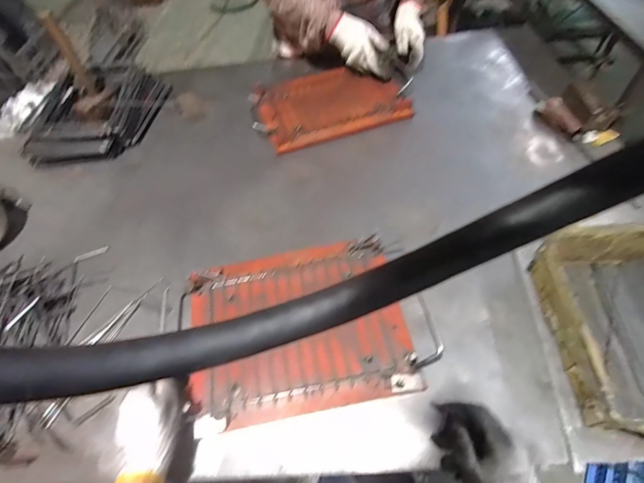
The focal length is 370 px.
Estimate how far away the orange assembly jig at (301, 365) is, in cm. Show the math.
Edge pixels: (187, 386), (412, 340)
True size ≈ 32.5 cm
Apparent size = sqrt((412 - 187)^2 + (386 - 340)^2) = 230 px
Distance from the camera = focal length * true size / apparent size = 370 * 32.5 / 230 = 52.3 cm
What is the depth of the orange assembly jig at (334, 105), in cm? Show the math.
Edge pixels: (255, 126), (399, 85)
True size ≈ 33.8 cm
Apparent size = sqrt((399 - 255)^2 + (126 - 85)^2) = 150 px
Distance from the camera = focal length * true size / apparent size = 370 * 33.8 / 150 = 83.4 cm
